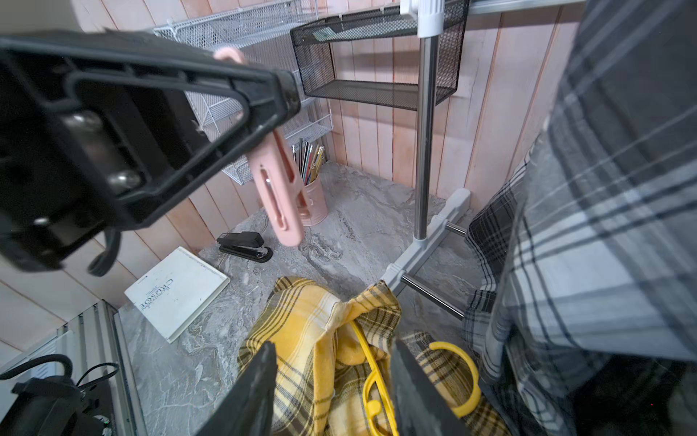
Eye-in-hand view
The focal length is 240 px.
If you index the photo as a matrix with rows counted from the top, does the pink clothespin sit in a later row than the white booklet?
no
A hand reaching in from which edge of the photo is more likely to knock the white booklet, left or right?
left
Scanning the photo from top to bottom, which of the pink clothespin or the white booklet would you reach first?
the pink clothespin
